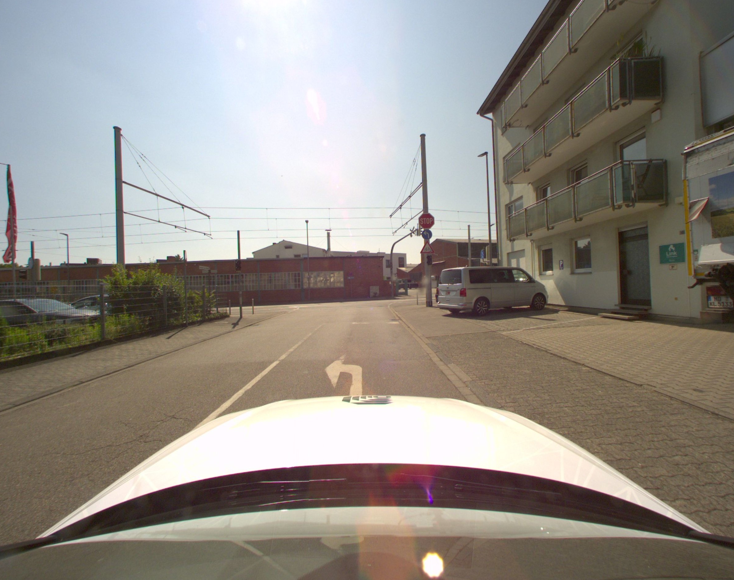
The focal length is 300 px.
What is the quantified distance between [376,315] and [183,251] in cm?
888

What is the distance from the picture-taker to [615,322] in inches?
344

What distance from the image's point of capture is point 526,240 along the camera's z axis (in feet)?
50.1

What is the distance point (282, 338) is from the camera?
29.2ft

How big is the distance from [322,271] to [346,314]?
21225 mm

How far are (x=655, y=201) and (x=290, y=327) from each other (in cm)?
1171

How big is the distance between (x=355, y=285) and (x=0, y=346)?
3153 centimetres

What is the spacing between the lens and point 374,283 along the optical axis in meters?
37.6

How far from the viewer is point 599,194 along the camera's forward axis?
886cm

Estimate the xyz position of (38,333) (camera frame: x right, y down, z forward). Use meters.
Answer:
(-7.85, 1.01, 7.00)

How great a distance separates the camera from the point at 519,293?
40.6 feet

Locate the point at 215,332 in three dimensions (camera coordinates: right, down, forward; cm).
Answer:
(-547, 149, 1069)

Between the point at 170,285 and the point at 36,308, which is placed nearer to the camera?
the point at 36,308

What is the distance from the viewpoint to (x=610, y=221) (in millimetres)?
10034

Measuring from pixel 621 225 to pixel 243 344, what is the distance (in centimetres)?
1208

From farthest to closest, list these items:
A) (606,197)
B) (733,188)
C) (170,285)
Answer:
1. (170,285)
2. (606,197)
3. (733,188)

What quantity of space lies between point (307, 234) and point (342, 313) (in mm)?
21226

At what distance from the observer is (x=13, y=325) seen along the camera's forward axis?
19.9 ft

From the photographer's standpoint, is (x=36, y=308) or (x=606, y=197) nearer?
(x=36, y=308)

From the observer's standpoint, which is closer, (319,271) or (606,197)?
(606,197)

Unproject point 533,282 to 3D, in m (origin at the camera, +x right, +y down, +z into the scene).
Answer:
(6.98, -0.31, 12.68)

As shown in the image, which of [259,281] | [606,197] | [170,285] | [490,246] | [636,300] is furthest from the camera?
[259,281]

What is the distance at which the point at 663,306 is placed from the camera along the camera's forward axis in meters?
8.46
